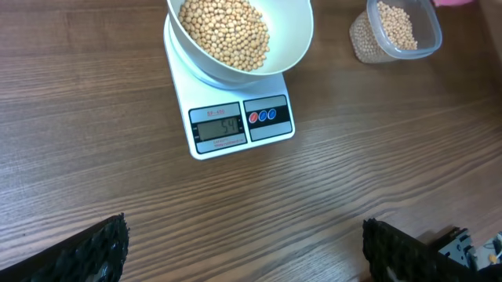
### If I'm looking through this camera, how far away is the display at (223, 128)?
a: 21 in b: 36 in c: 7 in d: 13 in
d

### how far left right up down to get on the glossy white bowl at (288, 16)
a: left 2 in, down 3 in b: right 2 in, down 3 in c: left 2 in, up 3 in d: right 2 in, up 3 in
d

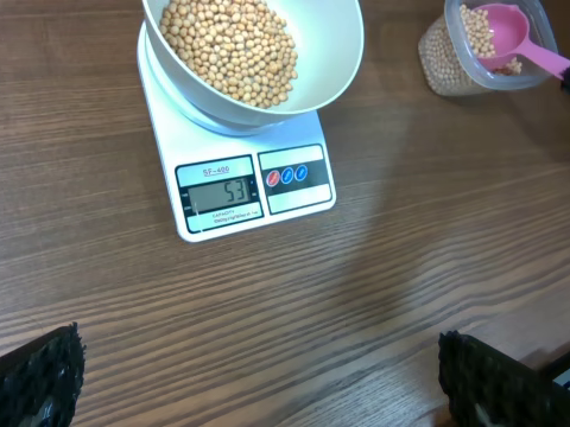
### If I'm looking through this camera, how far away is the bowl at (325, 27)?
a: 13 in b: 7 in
a

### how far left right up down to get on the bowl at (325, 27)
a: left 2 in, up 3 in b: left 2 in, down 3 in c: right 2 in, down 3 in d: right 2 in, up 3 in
d

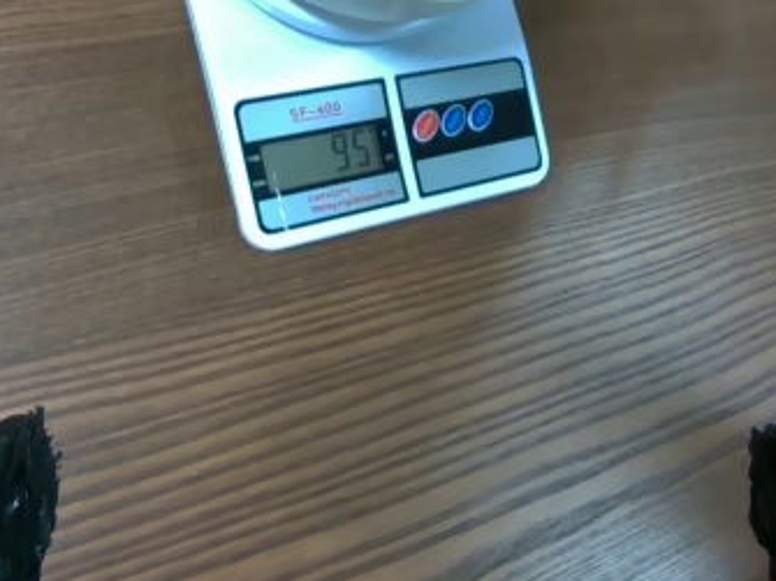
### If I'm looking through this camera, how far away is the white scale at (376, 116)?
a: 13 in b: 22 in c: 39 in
a

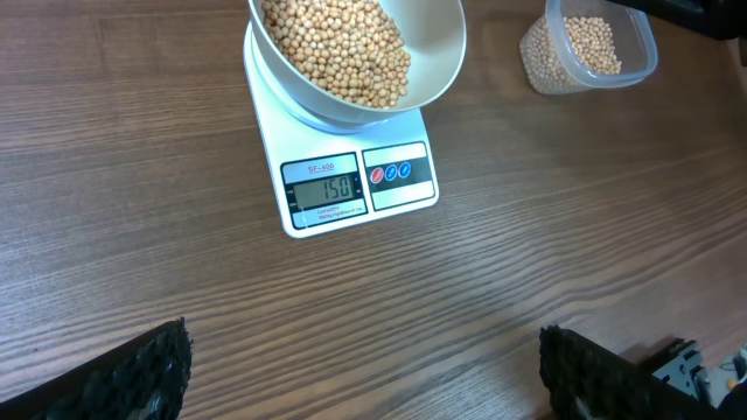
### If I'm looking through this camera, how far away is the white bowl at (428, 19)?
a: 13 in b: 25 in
a

